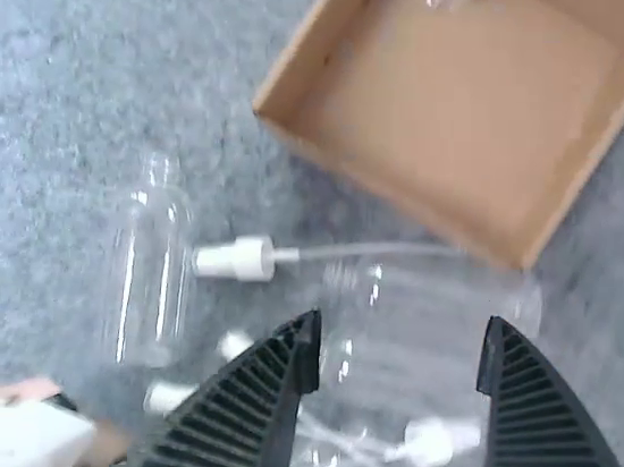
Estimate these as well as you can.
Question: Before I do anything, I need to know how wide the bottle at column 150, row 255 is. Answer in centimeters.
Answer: I'd estimate 4.9cm.

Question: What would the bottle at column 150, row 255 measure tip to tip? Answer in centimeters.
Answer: 12.8cm or so.

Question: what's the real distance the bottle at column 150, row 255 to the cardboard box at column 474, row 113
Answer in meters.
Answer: Roughly 0.209m in a straight line.

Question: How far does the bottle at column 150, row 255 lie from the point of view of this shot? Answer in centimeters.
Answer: The camera is 30.9cm from the bottle at column 150, row 255.

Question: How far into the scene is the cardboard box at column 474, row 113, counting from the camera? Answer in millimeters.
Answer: 296mm, roughly.

